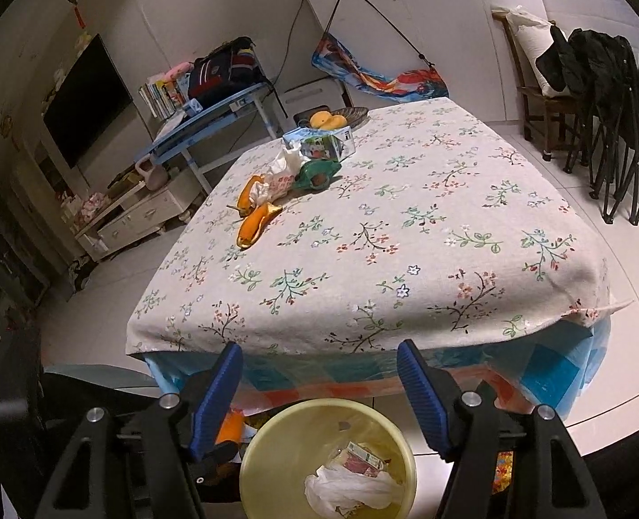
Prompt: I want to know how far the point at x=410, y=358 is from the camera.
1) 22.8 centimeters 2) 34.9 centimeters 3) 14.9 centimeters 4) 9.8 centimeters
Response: 4

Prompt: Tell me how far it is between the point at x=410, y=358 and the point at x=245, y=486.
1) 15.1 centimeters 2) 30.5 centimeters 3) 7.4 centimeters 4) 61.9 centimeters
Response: 2

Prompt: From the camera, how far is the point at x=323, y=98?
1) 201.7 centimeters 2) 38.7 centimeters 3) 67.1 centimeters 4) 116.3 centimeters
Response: 4

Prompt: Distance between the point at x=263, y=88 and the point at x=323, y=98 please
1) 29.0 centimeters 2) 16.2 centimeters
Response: 1

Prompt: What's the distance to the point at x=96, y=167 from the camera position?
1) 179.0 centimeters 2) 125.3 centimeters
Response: 1

